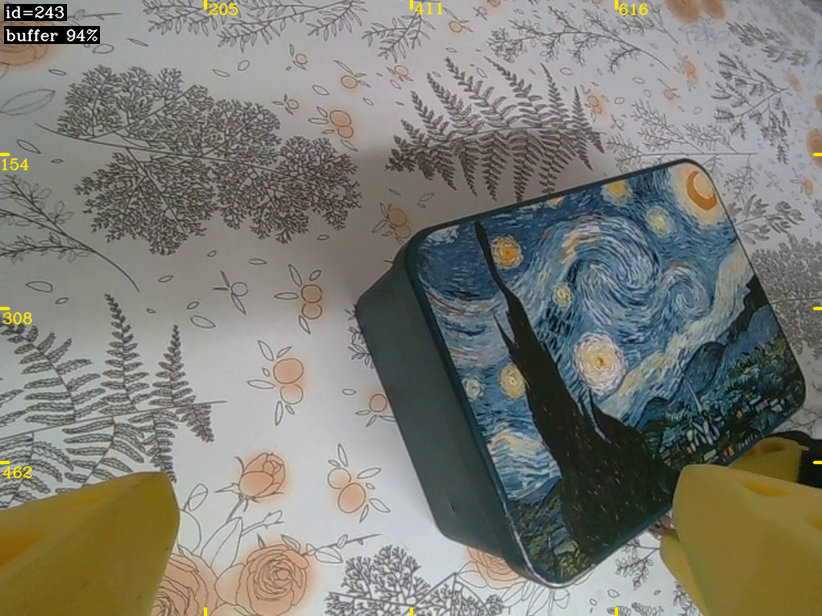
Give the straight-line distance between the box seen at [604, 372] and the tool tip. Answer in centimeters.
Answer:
11.8
